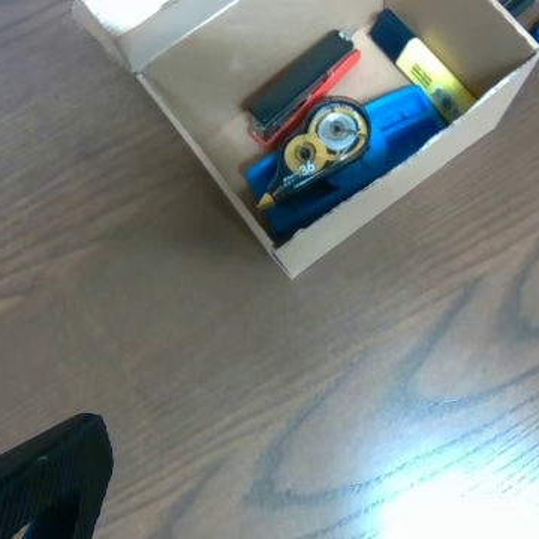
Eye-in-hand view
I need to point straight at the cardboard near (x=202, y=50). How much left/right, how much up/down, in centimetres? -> left: 7.8 centimeters and up: 6.3 centimeters
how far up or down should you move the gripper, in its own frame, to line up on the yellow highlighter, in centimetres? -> up: 4.9 centimeters
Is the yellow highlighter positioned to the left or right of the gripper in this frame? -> right
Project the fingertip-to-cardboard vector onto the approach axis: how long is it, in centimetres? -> 26.2 centimeters
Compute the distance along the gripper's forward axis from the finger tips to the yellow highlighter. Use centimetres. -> 31.6 centimeters
